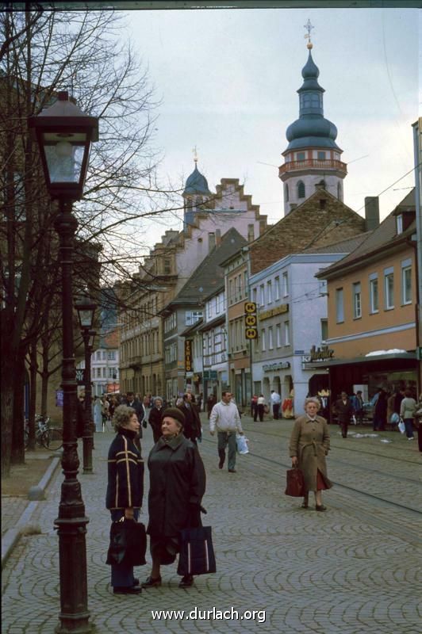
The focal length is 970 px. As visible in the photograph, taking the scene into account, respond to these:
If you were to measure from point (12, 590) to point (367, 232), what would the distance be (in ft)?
169

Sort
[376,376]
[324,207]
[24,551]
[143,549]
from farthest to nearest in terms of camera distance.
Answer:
[324,207] > [376,376] > [24,551] > [143,549]

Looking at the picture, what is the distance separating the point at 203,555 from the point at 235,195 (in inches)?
503

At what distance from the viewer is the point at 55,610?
23.8 feet

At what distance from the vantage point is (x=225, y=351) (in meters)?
75.7

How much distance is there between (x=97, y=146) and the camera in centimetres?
1895

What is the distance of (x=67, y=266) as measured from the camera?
7.46 meters

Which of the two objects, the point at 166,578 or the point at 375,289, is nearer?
the point at 166,578

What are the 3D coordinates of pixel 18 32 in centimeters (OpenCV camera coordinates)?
(-331, -491, 1664)

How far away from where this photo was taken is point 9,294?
19844 mm

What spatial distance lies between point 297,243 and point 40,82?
4955 cm

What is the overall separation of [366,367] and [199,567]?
3557 centimetres

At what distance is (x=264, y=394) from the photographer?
6469cm

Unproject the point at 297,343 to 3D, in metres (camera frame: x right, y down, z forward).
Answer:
(5.07, 1.56, 56.84)

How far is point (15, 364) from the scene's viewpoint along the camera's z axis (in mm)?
20125

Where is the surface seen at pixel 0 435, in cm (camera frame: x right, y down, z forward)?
(-80, 45, 367)

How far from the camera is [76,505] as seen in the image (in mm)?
6938

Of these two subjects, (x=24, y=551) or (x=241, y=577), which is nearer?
(x=241, y=577)

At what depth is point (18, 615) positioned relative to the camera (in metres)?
7.08

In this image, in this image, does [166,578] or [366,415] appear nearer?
[166,578]

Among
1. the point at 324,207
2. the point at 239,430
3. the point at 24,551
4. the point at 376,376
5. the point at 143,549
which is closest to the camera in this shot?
the point at 143,549

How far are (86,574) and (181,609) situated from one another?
34.1 inches

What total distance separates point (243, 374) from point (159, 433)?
1829 inches
